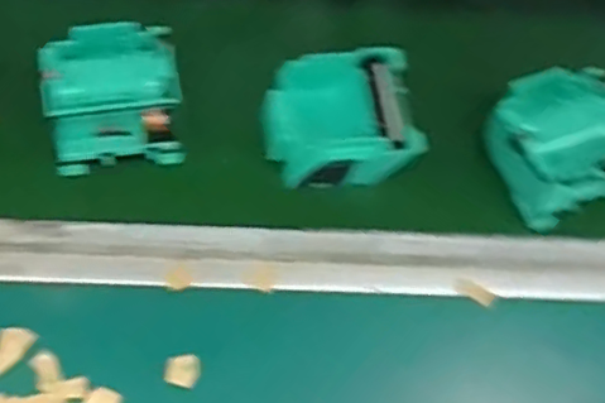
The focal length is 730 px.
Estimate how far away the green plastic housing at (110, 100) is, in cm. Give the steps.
Edges: (85, 25), (85, 175)
Actual size ≈ 9.0 cm
Apparent size = 175 - 25 = 150 px
Distance = focal length × actual size / apparent size = 730 × 9.0 / 150 = 43.8 cm
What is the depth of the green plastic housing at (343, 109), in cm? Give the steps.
Edges: (263, 140), (427, 140)
Actual size ≈ 10.0 cm
Apparent size = 427 - 263 = 164 px
Distance = focal length × actual size / apparent size = 730 × 10.0 / 164 = 44.5 cm
